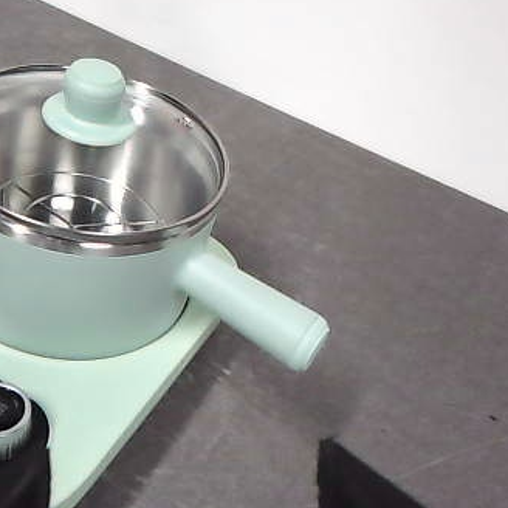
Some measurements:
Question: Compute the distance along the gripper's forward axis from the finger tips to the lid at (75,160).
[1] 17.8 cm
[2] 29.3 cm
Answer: [2] 29.3 cm

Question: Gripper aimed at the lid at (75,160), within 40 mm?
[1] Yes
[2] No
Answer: [2] No

